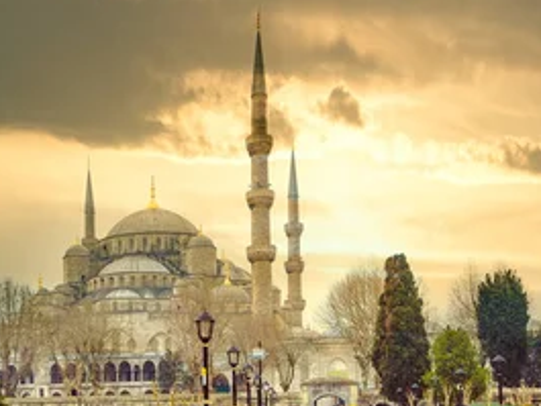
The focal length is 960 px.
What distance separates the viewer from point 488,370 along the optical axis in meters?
63.2

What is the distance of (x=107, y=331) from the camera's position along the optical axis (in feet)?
233

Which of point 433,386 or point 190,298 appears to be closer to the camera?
point 433,386

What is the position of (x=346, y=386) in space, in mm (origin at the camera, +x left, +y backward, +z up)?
(-6084, -76359, -14792)

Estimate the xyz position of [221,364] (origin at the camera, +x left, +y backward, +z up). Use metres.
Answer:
(3.95, -77.43, -13.08)

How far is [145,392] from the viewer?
231 feet

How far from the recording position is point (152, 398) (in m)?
63.1

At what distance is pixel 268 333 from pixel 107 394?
11974mm

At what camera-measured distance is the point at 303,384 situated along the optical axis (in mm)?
76657

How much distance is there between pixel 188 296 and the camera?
253 ft

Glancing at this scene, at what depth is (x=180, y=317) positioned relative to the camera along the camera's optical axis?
237 feet

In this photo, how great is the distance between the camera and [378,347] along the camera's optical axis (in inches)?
2319

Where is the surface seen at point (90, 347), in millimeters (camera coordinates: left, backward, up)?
(11821, -63505, -9585)

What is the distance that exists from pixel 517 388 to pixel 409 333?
34.2 feet

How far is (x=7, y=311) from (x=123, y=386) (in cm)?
1069

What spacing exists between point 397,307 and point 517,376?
12.5 meters

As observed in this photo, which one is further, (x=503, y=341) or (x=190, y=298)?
(x=190, y=298)

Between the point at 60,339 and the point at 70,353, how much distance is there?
13.0 feet

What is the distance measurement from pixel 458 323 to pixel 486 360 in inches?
433

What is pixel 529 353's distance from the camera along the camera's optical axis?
224 ft
